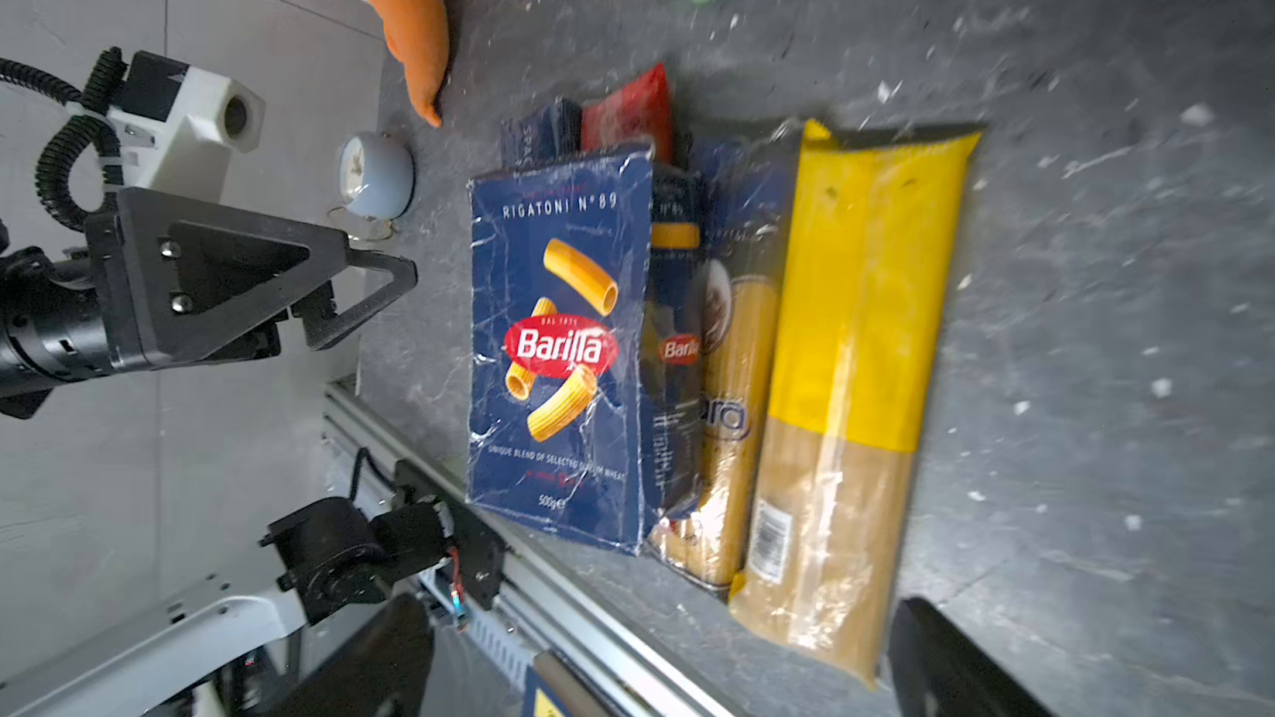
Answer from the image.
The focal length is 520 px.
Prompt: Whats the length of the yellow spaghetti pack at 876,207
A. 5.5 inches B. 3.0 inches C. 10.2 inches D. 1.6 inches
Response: C

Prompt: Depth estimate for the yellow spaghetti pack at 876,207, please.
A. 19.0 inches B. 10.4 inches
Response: B

